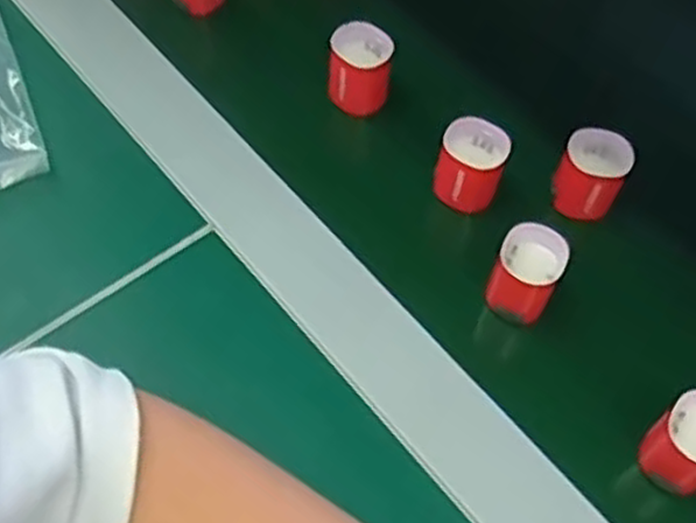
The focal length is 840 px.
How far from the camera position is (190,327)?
1.266ft

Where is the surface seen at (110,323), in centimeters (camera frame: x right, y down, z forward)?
(-10.4, 2.7, 37.0)

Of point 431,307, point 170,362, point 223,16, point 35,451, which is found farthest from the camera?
point 431,307

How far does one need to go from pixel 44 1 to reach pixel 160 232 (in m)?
0.15

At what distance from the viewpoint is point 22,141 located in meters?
0.40

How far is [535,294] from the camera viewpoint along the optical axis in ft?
1.21

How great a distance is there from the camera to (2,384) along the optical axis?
0.814ft

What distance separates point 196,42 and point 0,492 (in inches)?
13.35

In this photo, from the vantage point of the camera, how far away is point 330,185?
0.56 meters

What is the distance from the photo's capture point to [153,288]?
37.5cm

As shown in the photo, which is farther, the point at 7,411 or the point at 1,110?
the point at 1,110

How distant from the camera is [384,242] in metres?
0.57

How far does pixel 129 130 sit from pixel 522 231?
18.7cm

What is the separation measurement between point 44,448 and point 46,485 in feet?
0.04

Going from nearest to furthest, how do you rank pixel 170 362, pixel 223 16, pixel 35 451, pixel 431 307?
pixel 35 451
pixel 170 362
pixel 223 16
pixel 431 307

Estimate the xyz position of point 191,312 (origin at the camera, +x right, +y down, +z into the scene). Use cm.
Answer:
(-7.1, 2.3, 38.5)

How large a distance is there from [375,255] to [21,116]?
0.830ft

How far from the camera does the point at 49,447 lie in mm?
233

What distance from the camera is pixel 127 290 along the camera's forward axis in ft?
1.21

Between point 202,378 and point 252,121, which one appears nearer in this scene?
point 202,378

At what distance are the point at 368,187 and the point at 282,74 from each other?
9.4 cm

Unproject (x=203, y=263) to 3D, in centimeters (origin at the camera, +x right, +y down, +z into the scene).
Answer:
(-6.5, 0.1, 38.2)

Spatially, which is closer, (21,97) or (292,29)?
(21,97)
